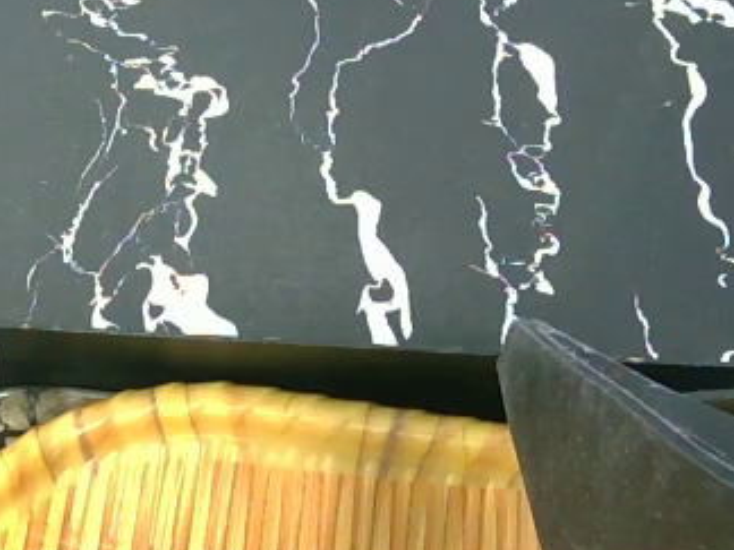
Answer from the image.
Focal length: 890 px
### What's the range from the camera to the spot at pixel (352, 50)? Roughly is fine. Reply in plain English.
About 28 cm from the camera.

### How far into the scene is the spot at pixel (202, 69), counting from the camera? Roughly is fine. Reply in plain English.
27 cm.

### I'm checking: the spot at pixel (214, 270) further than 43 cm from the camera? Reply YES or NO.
NO.

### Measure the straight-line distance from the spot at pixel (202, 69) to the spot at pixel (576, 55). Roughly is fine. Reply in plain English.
Estimated: 11 cm.

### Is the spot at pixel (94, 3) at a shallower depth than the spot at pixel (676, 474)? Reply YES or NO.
NO.

